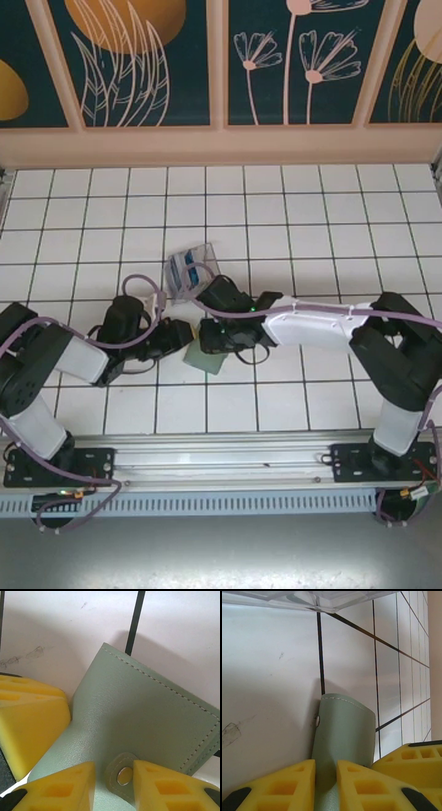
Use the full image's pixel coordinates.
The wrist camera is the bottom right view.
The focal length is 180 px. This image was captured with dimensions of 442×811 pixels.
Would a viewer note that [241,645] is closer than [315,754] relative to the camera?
Yes

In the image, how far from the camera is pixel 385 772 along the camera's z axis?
12.7 cm

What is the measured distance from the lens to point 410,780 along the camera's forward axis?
0.404 ft

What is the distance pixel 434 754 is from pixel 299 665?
4.20 inches

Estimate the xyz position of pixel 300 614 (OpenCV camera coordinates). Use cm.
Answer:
(-1.8, -4.9, 10.2)

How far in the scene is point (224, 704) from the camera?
6.7 cm

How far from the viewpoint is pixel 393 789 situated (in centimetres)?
6.3

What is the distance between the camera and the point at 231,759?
6.8 cm

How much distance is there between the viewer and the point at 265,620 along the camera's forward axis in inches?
3.25

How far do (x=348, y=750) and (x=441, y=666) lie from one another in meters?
0.660

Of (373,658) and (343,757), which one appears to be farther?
(373,658)

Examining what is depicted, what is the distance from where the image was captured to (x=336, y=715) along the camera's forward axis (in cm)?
10.3

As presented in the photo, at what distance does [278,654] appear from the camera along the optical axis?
0.089 m

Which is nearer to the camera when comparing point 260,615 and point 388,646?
point 260,615

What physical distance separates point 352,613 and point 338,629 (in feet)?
0.104

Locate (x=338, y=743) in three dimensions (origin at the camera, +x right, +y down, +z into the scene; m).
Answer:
(0.003, 0.024, 0.101)

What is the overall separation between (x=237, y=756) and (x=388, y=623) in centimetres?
24.2

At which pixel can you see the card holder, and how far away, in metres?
(345, 728), 0.106 metres
